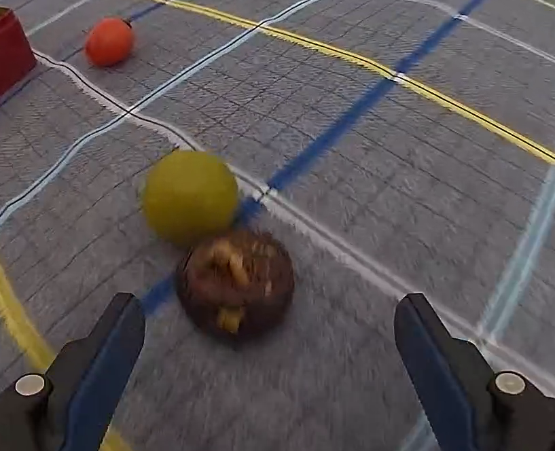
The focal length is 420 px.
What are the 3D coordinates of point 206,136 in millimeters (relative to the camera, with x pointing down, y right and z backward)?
(-43, -35, -199)

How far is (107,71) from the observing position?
24.6 centimetres

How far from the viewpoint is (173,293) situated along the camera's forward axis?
5.93 inches

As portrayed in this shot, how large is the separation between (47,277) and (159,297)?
2.11 inches

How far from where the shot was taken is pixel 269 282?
0.420 feet

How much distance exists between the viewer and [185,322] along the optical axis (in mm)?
144

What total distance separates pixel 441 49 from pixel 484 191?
118mm

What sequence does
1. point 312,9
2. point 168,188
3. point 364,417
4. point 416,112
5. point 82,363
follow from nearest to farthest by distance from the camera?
point 82,363, point 364,417, point 168,188, point 416,112, point 312,9

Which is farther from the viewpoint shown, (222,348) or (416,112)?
(416,112)

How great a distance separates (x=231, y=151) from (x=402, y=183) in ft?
0.258

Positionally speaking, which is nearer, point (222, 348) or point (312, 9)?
point (222, 348)

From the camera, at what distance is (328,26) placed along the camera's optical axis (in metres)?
0.256

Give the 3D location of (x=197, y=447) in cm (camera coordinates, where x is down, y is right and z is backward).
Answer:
(7.1, -2.5, -11.8)

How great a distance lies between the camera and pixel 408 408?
0.121 metres

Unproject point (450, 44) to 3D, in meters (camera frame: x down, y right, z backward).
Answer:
(-0.116, 0.114, -0.238)

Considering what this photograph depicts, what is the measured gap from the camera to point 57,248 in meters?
0.165

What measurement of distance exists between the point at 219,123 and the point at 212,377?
12.5 cm

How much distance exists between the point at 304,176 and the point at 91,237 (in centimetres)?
9.6

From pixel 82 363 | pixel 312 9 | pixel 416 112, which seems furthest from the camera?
pixel 312 9

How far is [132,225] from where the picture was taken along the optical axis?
0.555 ft

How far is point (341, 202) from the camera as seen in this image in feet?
0.560

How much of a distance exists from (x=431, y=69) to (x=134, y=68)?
0.185 m

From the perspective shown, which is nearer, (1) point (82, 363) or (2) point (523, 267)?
(1) point (82, 363)
